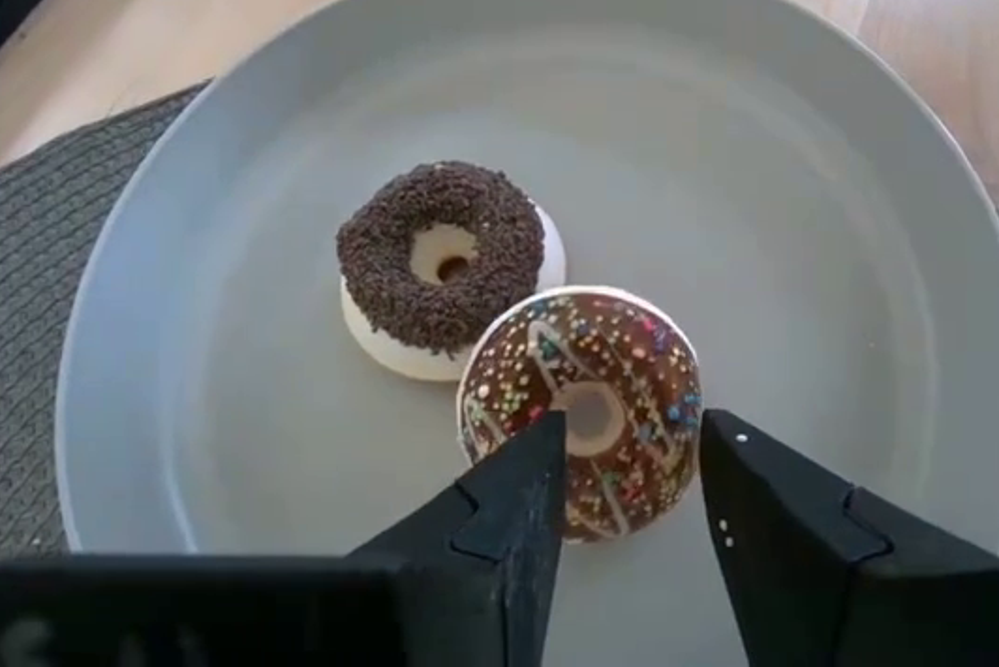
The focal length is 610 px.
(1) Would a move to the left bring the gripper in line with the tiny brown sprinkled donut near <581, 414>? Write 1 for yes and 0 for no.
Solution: 1
